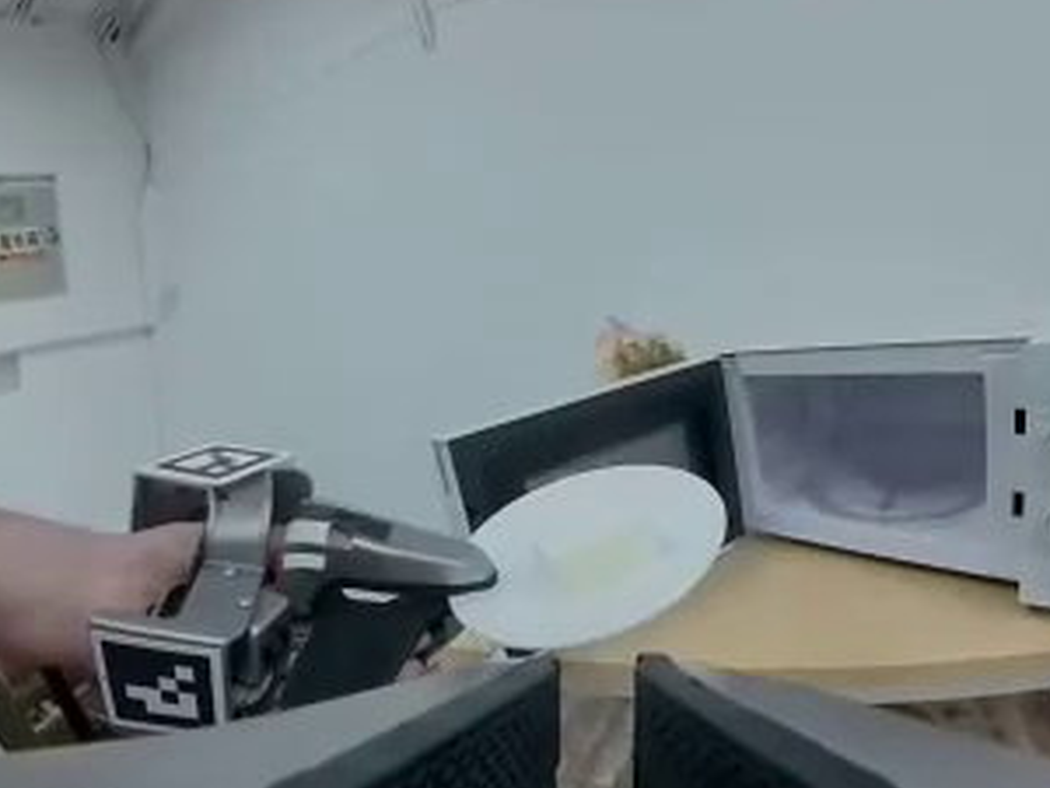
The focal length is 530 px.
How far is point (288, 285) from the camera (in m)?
1.76
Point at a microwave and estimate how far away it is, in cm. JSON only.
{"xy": [957, 453], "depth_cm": 51.7}
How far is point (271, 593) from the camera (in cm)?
19.5
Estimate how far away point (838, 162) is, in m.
1.17
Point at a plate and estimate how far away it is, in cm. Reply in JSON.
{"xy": [589, 555], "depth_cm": 26.7}
